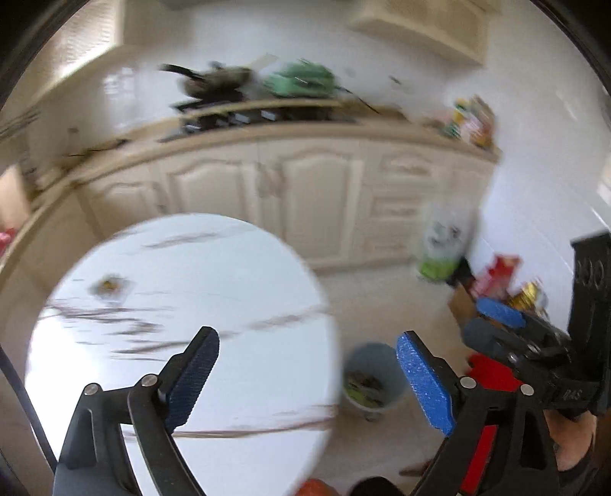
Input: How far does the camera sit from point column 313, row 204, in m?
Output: about 0.977 metres
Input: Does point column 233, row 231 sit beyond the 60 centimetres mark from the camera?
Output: no
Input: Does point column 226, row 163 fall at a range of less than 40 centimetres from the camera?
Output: no
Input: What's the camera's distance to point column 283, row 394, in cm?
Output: about 23.3 centimetres
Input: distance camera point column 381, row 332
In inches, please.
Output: about 43.0 inches
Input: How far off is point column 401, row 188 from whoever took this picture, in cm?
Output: about 99.6 centimetres
